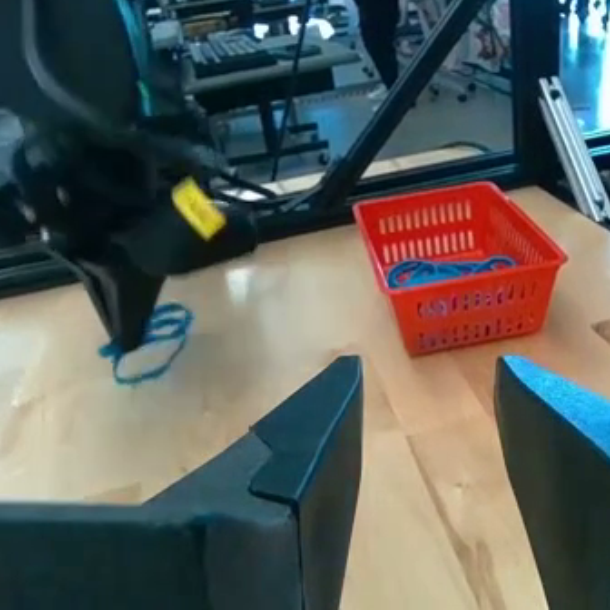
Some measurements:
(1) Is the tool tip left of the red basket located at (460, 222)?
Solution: yes
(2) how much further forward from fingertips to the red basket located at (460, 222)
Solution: 14.6 inches
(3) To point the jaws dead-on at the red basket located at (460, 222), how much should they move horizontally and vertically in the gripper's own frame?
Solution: 2.1 inches right / 2.2 inches down
